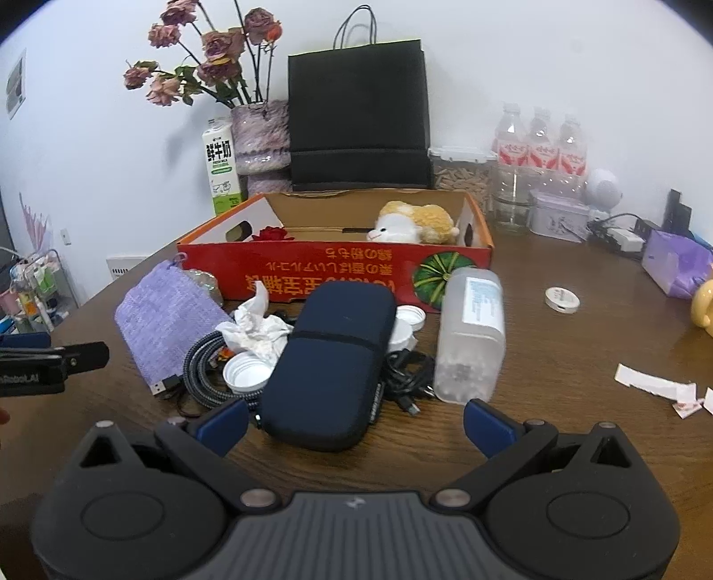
So the gripper opens to 20 cm. Is the dark blue case at 332,366 too wide for it?
Options: No | Yes
Answer: No
If the robot picked up the black paper bag at 358,116, would it need to carry it left or right to reach the white cap at 247,374?
Options: left | right
Answer: left
The dark blue case at 332,366 stays where it is. Does the soft toy at 414,223 need to move up or down in the image to get there?
Options: up | down
Answer: down
Compared with the soft toy at 414,223, is the white cap at 247,374 on the right or the left in the picture?
Options: left | right
Answer: left
Seen from the camera, does the crumpled tissue at 256,328 have to move closer or farther to get over to the black paper bag at 358,116?
Options: farther | closer
Answer: farther
Toward the soft toy at 414,223: must the crumpled tissue at 256,328 shift left or right in the frame?
Options: right | left
Answer: right
Camera-relative depth: does the black paper bag at 358,116 move closer or farther to get to the dark blue case at 332,366?
Options: farther | closer
Answer: closer
